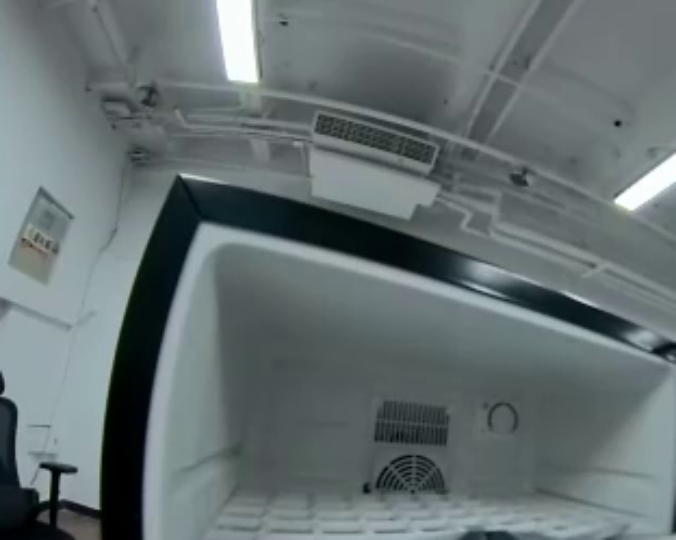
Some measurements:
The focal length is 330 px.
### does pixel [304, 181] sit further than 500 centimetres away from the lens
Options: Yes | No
No

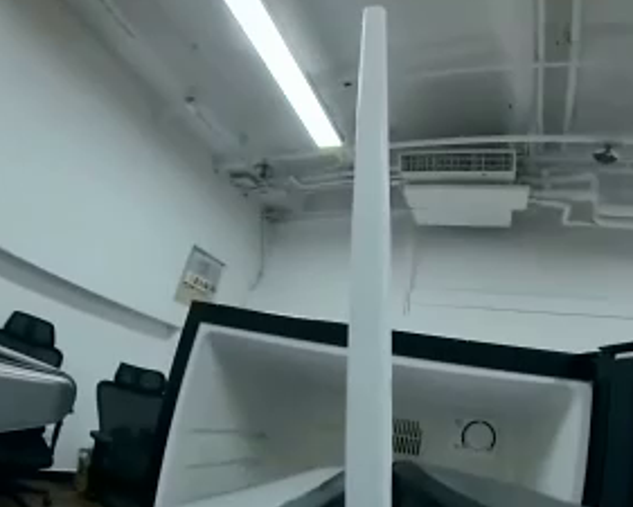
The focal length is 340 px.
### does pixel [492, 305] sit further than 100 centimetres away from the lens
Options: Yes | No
Yes

